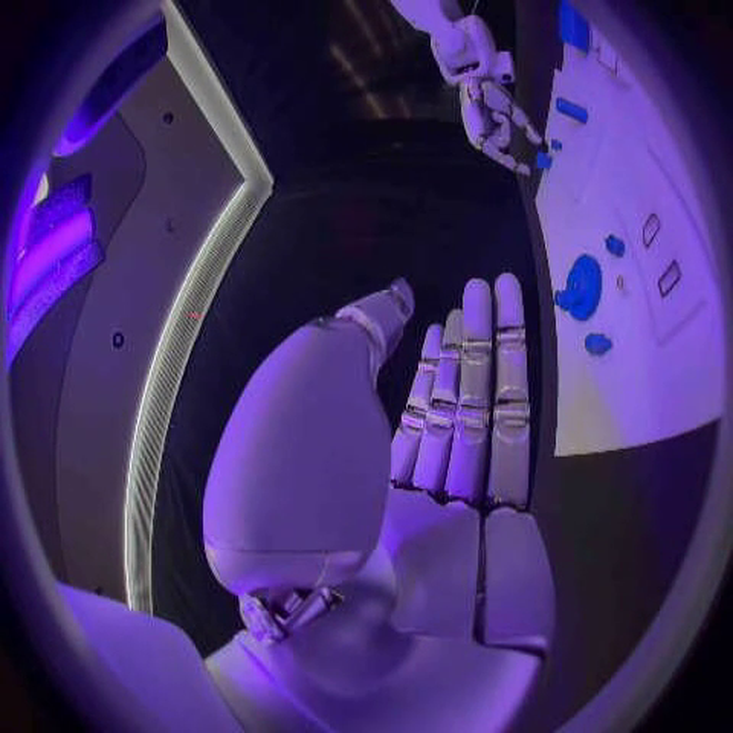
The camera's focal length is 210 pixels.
Between the point at column 312, row 211 and the point at column 381, row 222, which is nearer the lens? Answer: The point at column 381, row 222.
Distance from camera to the point at column 272, row 252: does it exceed 200cm? Answer: No.
hey which is further back, the point at column 313, row 238 or the point at column 364, row 278 Answer: The point at column 313, row 238.
What depth does the camera see the point at column 208, row 326 at? Answer: About 97.6cm.
How much distance lies between the point at column 272, row 252 and the point at column 208, row 326, point to point? Answer: About 51.1cm.
Find the real distance, not the image one, between the point at column 451, row 225 and the point at column 364, row 278. Answer: About 43.1cm.
How far is it from the point at column 312, row 211 over to the point at column 313, row 238? Answer: About 22.6cm.
What depth does the camera see the point at column 451, row 225 at? Answer: About 78.1cm.
